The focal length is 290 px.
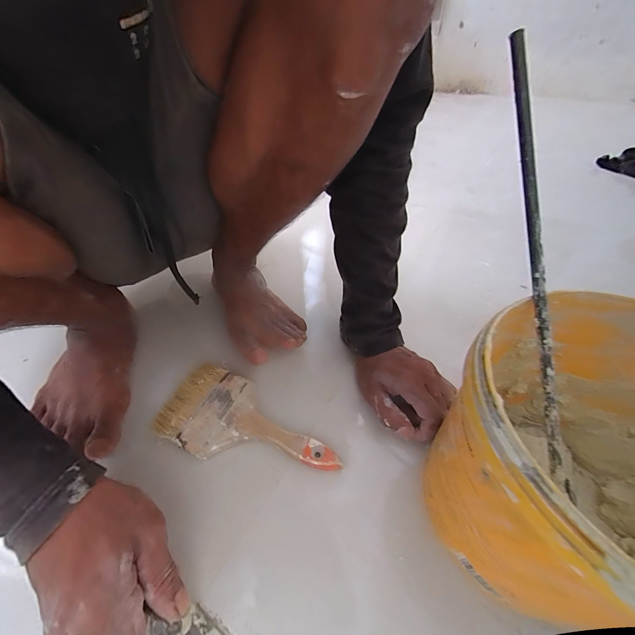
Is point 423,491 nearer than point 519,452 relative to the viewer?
No

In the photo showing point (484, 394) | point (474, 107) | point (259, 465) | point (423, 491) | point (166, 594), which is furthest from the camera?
point (474, 107)

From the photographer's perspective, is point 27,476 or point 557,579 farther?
point 27,476

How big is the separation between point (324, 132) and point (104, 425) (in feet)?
1.197

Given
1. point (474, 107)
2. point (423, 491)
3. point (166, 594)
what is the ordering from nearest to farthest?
point (166, 594), point (423, 491), point (474, 107)

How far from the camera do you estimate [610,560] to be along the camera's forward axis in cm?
10.9

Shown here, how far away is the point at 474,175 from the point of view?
82.5cm

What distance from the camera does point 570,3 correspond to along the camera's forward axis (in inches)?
35.99

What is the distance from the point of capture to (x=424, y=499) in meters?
0.275

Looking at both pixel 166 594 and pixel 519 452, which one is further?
pixel 166 594

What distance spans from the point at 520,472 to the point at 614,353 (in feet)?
0.622

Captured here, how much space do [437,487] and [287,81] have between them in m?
0.314

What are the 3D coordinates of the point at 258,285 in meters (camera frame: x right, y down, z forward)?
(-0.088, -0.047, 0.433)

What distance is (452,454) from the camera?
211mm

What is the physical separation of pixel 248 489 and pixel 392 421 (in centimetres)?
16.3

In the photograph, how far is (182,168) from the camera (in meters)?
0.266

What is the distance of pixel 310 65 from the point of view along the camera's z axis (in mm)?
154

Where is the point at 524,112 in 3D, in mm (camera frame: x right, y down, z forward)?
(134, -133, 188)

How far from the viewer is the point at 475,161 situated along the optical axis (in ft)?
2.754

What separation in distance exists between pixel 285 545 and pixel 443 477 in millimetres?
157

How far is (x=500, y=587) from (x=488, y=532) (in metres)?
0.056

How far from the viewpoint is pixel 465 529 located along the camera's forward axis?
207 millimetres

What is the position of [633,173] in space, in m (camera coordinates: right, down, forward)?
(0.776, -0.354, 0.714)
